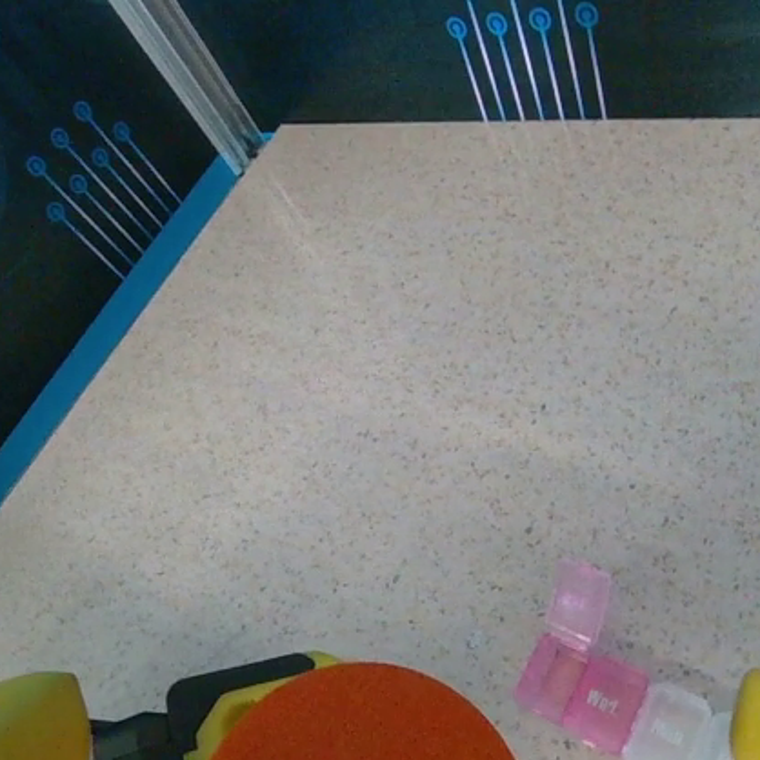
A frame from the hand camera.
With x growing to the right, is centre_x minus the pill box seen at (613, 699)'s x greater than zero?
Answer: no
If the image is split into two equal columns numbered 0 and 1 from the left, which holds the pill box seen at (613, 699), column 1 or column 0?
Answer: column 1
